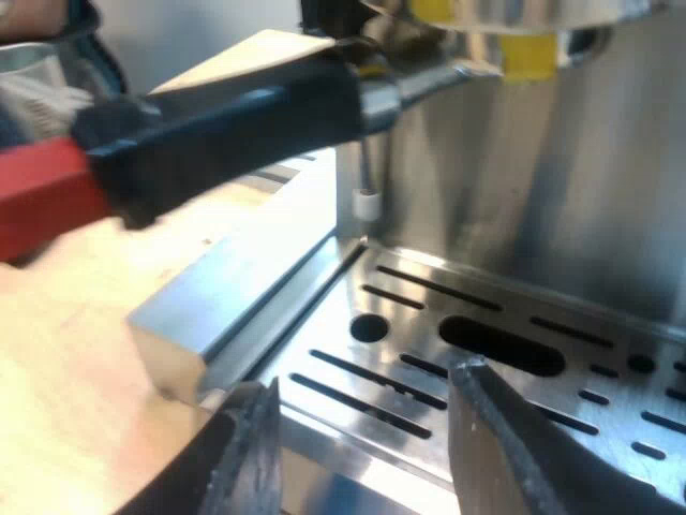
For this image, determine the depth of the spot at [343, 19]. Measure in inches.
10.5 in

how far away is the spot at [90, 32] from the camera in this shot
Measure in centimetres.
106.9 cm

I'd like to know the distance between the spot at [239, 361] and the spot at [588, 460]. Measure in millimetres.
220 mm

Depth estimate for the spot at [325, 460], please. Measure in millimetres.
251 mm

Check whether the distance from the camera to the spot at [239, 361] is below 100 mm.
no

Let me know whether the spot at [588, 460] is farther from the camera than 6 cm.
yes

